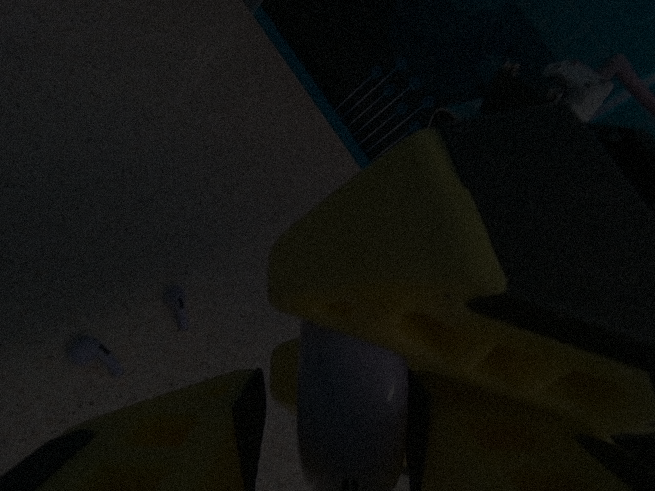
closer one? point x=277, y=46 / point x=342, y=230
That would be point x=342, y=230.

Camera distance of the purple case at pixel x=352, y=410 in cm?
7.0 centimetres.

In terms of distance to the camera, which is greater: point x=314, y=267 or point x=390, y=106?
Point x=390, y=106 is farther.

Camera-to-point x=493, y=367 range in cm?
Somewhere near 6.4 centimetres.

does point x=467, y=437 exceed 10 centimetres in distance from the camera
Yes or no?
no

